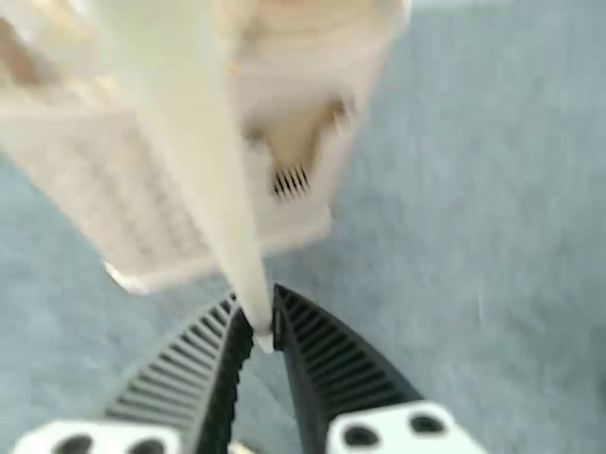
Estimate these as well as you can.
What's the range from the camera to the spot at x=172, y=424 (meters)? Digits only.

0.076

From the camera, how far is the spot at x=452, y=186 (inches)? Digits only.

10.6

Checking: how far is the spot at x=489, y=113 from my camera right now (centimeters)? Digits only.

28.6

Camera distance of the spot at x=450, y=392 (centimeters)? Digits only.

23.1

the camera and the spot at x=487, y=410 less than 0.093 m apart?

No

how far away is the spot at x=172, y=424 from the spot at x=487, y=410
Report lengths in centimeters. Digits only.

20.5

